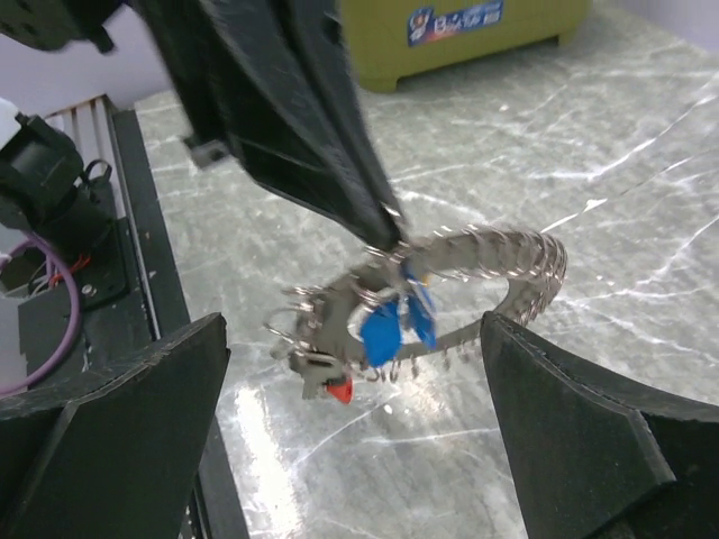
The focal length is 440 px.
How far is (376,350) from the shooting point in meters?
0.194

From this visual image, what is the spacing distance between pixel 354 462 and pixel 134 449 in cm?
27.9

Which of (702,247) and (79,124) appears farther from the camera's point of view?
(79,124)

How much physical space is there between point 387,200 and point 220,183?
42.2 centimetres

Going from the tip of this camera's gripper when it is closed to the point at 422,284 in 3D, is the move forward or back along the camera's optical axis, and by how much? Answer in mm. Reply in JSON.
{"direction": "forward", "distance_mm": 30}

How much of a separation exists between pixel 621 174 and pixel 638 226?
71 millimetres

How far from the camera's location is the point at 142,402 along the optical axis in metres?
0.094

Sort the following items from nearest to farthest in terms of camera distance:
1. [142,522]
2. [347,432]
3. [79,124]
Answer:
[142,522], [347,432], [79,124]

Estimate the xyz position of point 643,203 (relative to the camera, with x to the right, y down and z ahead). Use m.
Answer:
(0.279, -0.064, 0.444)

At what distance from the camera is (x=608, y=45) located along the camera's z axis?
595 millimetres

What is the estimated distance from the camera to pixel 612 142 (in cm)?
49.6

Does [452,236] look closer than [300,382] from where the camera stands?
Yes

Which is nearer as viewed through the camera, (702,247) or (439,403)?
(439,403)

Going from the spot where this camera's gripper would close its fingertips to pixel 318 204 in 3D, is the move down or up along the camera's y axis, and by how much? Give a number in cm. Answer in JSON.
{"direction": "up", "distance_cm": 4.5}

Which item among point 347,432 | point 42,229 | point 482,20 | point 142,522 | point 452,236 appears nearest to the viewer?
point 142,522

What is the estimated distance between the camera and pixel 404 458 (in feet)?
1.112

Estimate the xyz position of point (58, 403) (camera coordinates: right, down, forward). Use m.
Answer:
(-0.053, 0.023, 0.075)

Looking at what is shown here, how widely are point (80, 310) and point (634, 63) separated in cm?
72.1

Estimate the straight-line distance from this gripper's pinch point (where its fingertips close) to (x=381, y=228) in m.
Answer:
0.040

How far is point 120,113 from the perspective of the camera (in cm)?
65.6

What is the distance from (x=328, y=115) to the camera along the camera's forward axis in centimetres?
16.0

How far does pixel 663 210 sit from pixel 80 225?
0.601 m

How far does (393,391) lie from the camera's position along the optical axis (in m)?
0.369

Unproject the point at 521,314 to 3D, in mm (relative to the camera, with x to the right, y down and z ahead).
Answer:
(83, 26, 236)

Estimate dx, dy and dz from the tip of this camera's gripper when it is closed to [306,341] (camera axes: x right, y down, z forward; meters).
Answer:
(-0.021, 0.013, 0.039)

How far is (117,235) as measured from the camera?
502 mm
